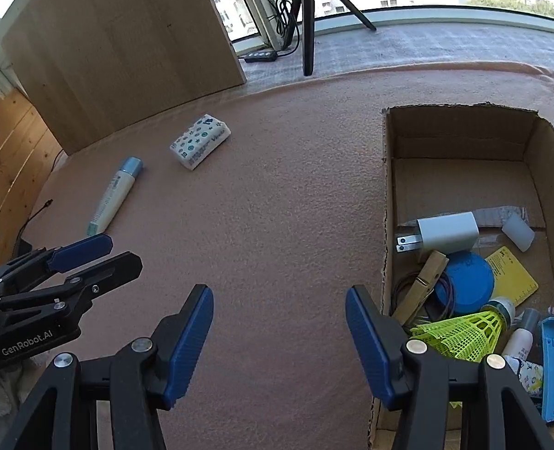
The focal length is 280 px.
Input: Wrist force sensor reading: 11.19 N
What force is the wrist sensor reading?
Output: The wrist force sensor reads 11.19 N.
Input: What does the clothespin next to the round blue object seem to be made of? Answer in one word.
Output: Wood
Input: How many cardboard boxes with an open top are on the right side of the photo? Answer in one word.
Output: One
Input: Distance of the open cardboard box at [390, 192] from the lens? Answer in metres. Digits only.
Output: 0.190
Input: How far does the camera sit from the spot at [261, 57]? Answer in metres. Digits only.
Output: 0.460
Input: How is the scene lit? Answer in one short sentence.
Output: It seems to be lit by soft daylight, with brighter light near the top.
